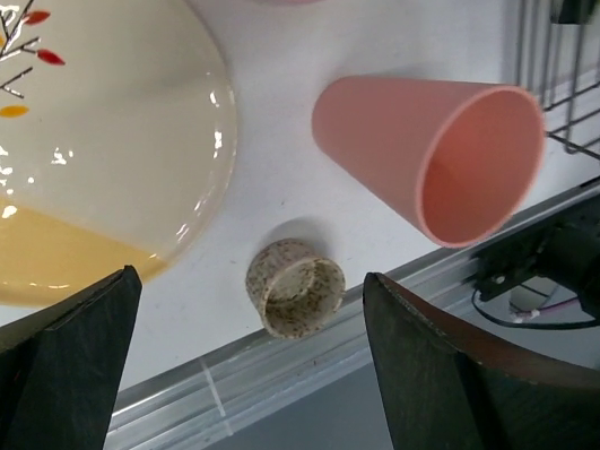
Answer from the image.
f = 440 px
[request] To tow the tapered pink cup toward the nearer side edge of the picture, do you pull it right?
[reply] yes
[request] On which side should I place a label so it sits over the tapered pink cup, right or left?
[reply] right
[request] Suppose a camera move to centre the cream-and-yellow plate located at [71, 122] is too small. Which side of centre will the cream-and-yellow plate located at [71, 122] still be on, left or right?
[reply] left
